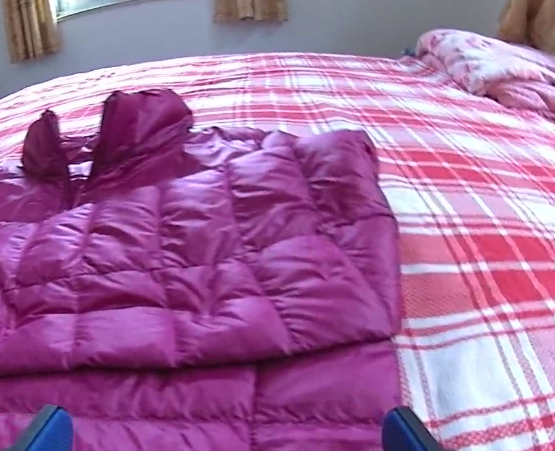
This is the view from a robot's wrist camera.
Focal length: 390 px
What's the extra depth of the point at (64, 164) beyond the point at (512, 443)? (Unit: cm) Answer in a sentence.
How much farther the point at (64, 164) is than the point at (512, 443) from the camera: 19.1 centimeters.
From where this photo was taken, how far away is the red plaid sheet seen at (552, 280)? (Unit: cm) Answer in a sentence.
The picture puts the red plaid sheet seen at (552, 280) at a depth of 21.9 centimeters.
In the actual world, the red plaid sheet seen at (552, 280) is how far from the point at (512, 443)? (Unit: cm) Answer in a sentence.
The distance separating the red plaid sheet seen at (552, 280) and the point at (512, 443) is roughly 14.2 centimeters.
Depth check: is the point at (448, 331) in front of the point at (382, 85) from the camera's point of view?
Yes.
So how far away from us is the point at (128, 9) in this picture? (Unit: cm) Answer in a sentence.
From the viewpoint of this photo, the point at (128, 9) is 180.7 centimeters away.
